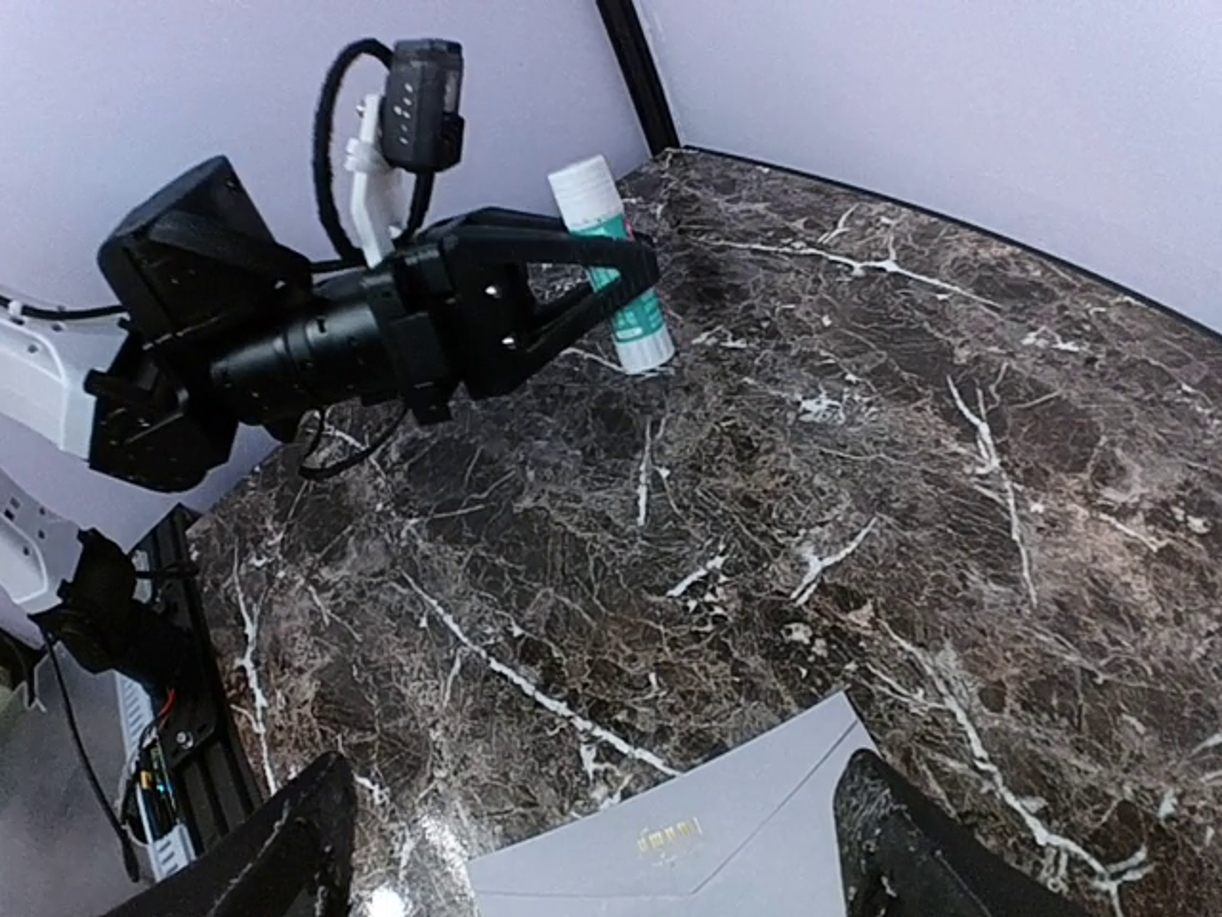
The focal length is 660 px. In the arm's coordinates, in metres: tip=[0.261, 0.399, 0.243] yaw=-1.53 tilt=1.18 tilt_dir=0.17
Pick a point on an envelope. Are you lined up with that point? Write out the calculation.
Envelope: at (732, 839)
Where the gripper would land if lowered straight down: (746, 877)
Offset right in the image ≈ -0.005 m
Offset up in the image ≈ 0.019 m
Image right, in the arm's axes = (cos(yaw), sin(yaw)) = (cos(-1.53), sin(-1.53)) = (0.041, -0.999)
Image up, in the arm's axes = (-sin(yaw), cos(yaw)) = (0.999, 0.041)
Move = offset right * image right + offset up * image up = -0.005 * (0.041, -0.999) + 0.019 * (0.999, 0.041) = (0.019, 0.006) m
New position = tip + move = (0.261, 0.399) + (0.019, 0.006) = (0.280, 0.405) m
Distance to move = sqrt(0.019^2 + 0.006^2) = 0.01992 m
Lined up (within 0.02 m)? 0.01992 < 0.02, so yes
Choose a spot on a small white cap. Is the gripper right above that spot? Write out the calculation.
Small white cap: at (583, 190)
Where the gripper would land if lowered straight down: (746, 877)
Offset right in the image ≈ -0.006 m
Offset up in the image ≈ 0.207 m
Image right, in the arm's axes = (cos(yaw), sin(yaw)) = (cos(-1.53), sin(-1.53)) = (0.041, -0.999)
Image up, in the arm's axes = (-sin(yaw), cos(yaw)) = (0.999, 0.041)
Move = offset right * image right + offset up * image up = -0.006 * (0.041, -0.999) + 0.207 * (0.999, 0.041) = (0.207, 0.014) m
New position = tip + move = (0.261, 0.399) + (0.207, 0.014) = (0.468, 0.413) m
Distance to move = sqrt(0.207^2 + 0.014^2) = 0.207 m
Lined up (within 0.02 m)? 0.207 >= 0.02, so no
